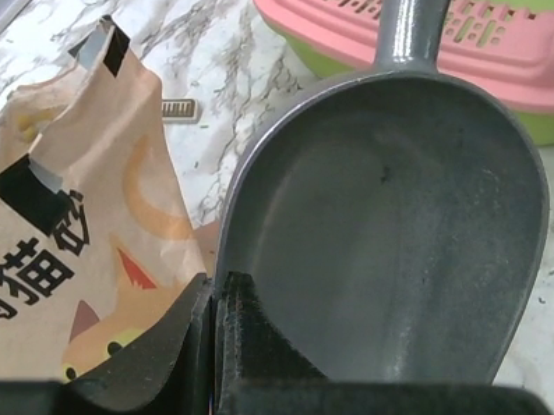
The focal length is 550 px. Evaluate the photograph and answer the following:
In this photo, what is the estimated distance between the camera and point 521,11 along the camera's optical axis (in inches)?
12.95

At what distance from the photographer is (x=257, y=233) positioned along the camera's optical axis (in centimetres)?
15.5

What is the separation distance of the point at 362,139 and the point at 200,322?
7.4 centimetres

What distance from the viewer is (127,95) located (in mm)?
270

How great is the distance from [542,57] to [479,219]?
19.4cm

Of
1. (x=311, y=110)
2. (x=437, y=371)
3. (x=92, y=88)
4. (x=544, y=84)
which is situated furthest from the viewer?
(x=544, y=84)

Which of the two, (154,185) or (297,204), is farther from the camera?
(154,185)

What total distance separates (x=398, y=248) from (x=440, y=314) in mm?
22

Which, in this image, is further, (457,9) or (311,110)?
(457,9)

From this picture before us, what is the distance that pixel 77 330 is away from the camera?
0.789 feet

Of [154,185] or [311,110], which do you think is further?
[154,185]

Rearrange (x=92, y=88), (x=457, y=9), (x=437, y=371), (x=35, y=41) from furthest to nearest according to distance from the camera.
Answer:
(x=35, y=41) > (x=457, y=9) > (x=92, y=88) > (x=437, y=371)

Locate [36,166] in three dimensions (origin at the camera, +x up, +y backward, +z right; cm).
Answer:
(1.7, -22.2, -10.0)

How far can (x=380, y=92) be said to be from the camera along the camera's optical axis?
13.6cm

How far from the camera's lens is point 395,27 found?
12.6 centimetres

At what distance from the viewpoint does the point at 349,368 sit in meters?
0.17

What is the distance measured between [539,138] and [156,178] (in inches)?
9.76

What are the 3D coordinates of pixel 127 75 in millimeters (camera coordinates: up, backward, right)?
(66, -273, -75)

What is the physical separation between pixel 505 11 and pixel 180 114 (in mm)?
264

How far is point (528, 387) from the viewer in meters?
0.31

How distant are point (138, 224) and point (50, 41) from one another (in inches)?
16.03

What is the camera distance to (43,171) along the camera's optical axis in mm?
224

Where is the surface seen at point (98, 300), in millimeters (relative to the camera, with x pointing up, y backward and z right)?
(-41, -238, -79)
